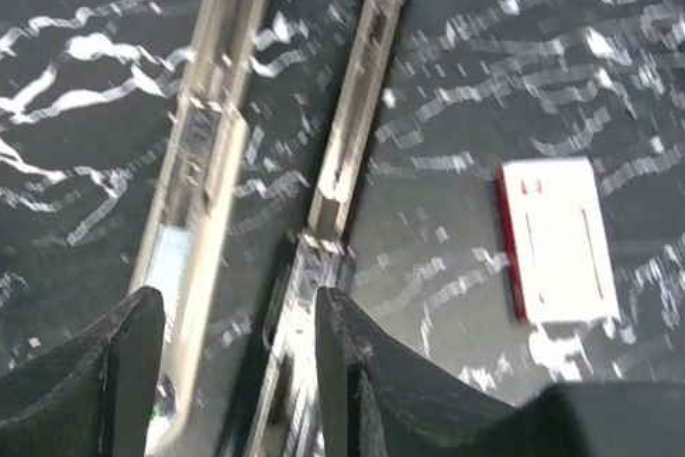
Tell me whether the jaws would still fall short of the shiny metal rail @ column 176, row 264 once pushed 5.8 in along their axis. Answer yes or no.
=> no
so is the shiny metal rail @ column 176, row 264 left of the tool tip or what
Answer yes or no.
=> yes
